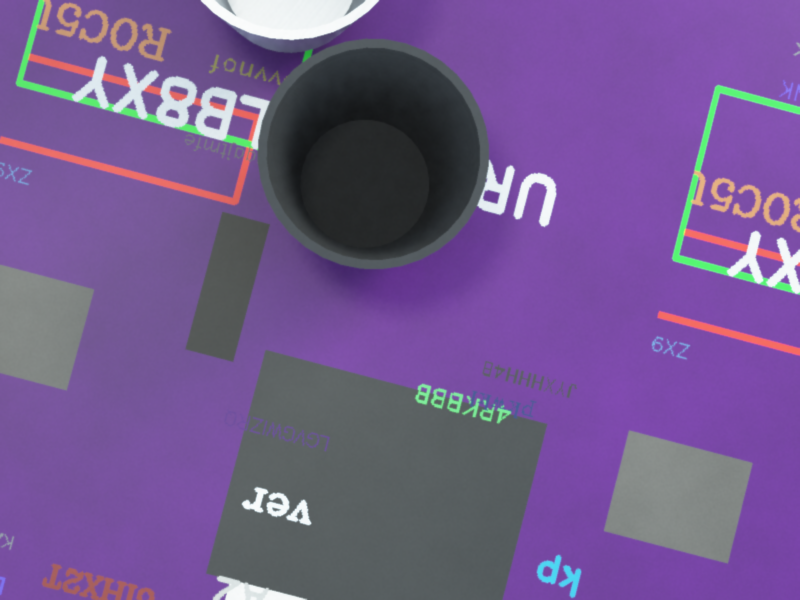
The cup at (373, 153) lies at roughly 0.77 meters from the camera.
The surface at (413, 151) lies at a distance from the surface at (437, 47) of about 0.04 meters.
The cup at (373, 153) and the surface at (261, 535) sit about 0.15 meters from each other.
Relative to the camera, the surface at (437, 47) sits at a depth of 0.78 meters.
The surface at (397, 190) appears at a camera distance of 0.77 meters.
The distance from the camera to the surface at (421, 233) comes out to 0.73 meters.
